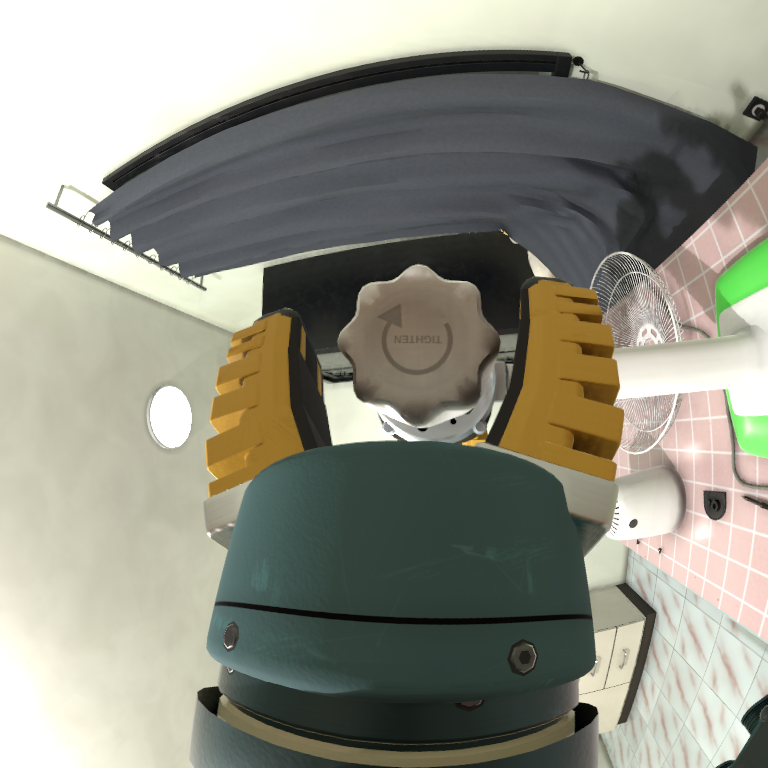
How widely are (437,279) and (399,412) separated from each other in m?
0.043

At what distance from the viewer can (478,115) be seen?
580mm

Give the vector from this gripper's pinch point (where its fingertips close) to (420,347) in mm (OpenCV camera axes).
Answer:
(2, 3, -11)

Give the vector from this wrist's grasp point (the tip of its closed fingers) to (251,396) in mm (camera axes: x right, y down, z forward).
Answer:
(-43, 17, -30)

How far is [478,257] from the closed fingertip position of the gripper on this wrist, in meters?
1.264

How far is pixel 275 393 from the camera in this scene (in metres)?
0.087

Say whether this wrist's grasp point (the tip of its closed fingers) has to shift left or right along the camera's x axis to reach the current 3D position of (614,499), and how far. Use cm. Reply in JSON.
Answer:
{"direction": "right", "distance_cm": 2.9}

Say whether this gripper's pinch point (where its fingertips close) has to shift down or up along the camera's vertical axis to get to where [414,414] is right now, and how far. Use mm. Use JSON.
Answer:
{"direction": "down", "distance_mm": 23}

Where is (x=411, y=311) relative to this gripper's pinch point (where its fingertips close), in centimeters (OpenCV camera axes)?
(-0.1, -0.9, -0.9)

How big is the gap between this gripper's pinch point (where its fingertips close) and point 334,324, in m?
1.241

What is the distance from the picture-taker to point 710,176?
51.3cm

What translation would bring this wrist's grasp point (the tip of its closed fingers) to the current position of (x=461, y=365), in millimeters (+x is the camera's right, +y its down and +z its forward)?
(14, 8, -14)

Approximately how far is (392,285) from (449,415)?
0.158ft

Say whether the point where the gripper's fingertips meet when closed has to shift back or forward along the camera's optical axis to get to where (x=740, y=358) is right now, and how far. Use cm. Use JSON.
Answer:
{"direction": "forward", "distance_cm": 9.0}

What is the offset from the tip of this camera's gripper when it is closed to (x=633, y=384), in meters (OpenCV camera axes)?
(0.187, 0.014, 0.115)

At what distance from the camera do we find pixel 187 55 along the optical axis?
405 mm

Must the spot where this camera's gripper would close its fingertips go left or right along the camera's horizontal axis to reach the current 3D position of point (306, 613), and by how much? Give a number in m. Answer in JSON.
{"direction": "left", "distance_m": 0.018}

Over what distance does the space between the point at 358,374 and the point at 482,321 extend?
4.1 centimetres

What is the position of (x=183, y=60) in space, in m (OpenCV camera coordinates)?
(-0.398, -0.643, 0.414)

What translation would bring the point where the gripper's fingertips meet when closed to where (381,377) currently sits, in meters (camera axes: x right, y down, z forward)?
(-0.010, 0.012, -0.010)
